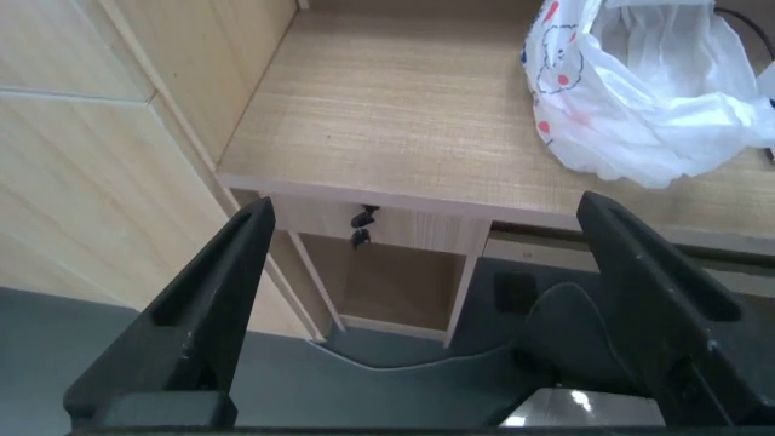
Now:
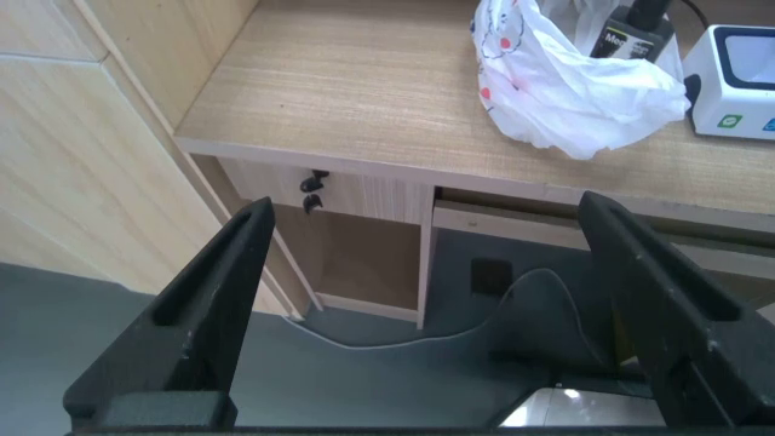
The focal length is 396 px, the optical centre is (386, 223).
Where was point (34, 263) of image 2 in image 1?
[47, 290]
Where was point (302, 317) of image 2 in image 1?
[324, 339]
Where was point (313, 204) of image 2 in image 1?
[362, 238]
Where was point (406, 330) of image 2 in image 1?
[432, 349]
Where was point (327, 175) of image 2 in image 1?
[377, 209]
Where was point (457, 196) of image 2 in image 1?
[511, 227]
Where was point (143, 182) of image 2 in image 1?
[177, 217]
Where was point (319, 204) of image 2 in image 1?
[367, 237]
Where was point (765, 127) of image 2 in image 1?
out of view
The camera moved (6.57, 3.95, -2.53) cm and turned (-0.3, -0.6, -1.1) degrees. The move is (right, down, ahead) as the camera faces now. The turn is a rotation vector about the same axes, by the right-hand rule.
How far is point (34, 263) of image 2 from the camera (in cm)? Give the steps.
In image 1: (47, 290)
Lens distortion: small
Corrected for the turn = (47, 290) rotated by (0.3, 0.6, 1.1) degrees = (53, 281)
Shift in x = 53 − 34 = 19 px
Pixels from centre = 53 − 386 = -333 px
Depth = (focal length × move right − pixels from centre × move ahead) ÷ shift = (396 × 6.57 − (-333) × (-2.53)) ÷ 19 = (2601.72 − 842.49) ÷ 19 = 1759.23 ÷ 19 = 92.6 cm
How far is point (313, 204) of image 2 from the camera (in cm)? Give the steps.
In image 1: (362, 238)
Lens distortion: small
Corrected for the turn = (362, 238) rotated by (0.3, 0.6, 1.1) degrees = (366, 235)
Shift in x = 366 − 313 = 53 px
Pixels from centre = 366 − 386 = -20 px
Depth = (focal length × move right − pixels from centre × move ahead) ÷ shift = (396 × 6.57 − (-20) × (-2.53)) ÷ 53 = (2601.72 − 50.6) ÷ 53 = 2551.12 ÷ 53 = 48.1 cm
